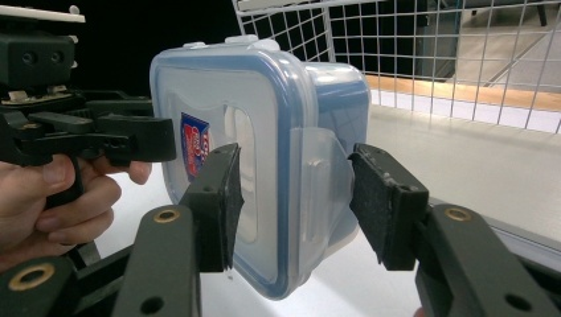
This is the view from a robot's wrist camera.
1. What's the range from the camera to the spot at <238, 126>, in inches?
4
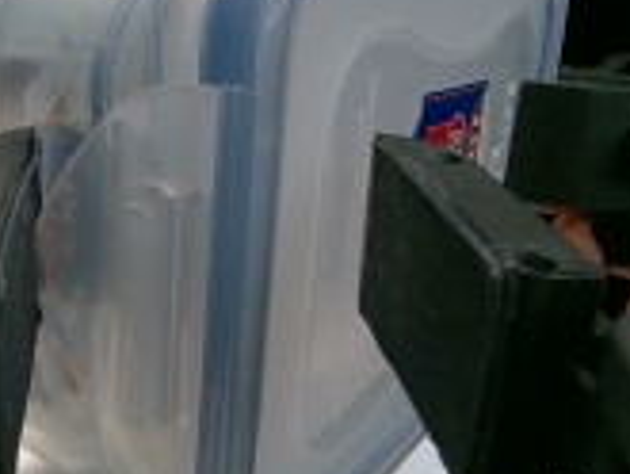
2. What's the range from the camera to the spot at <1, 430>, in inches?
3
